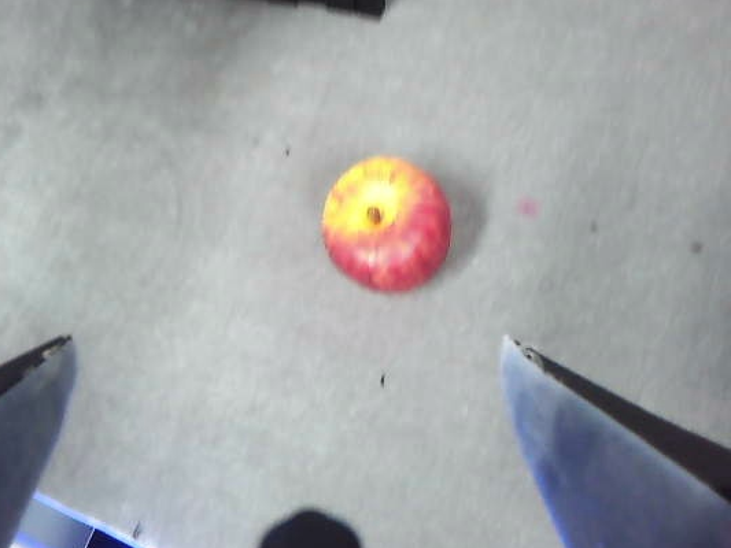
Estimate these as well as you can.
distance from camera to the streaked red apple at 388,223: 33 cm.
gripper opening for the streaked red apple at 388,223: 7 cm.
